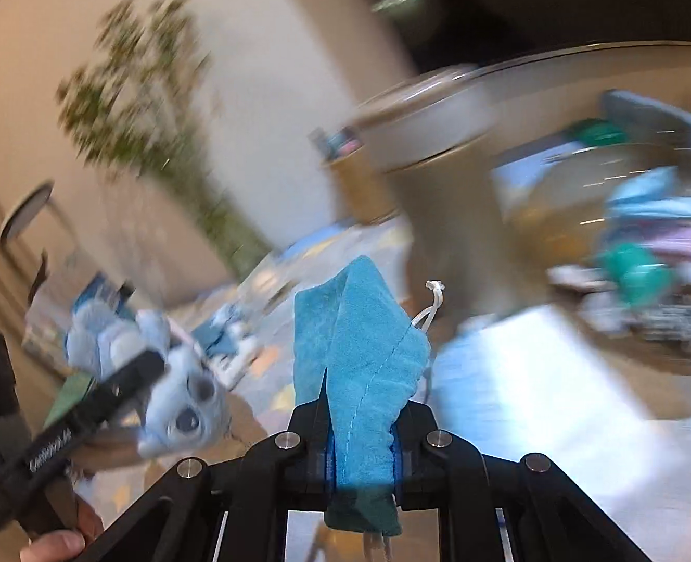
Question: Can you tell how far the surface at (477, 256) is from the camera? Use a full sentence.
Answer: Along the camera's viewing axis, the surface at (477, 256) is 166 mm out.

Question: Can you tell me whether the surface at (436, 281) or the teal cloth pouch is closer to the camera? Use a full sentence.
Answer: Between the surface at (436, 281) and the teal cloth pouch, the one closer to the camera is the teal cloth pouch.

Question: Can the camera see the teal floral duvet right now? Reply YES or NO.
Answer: NO

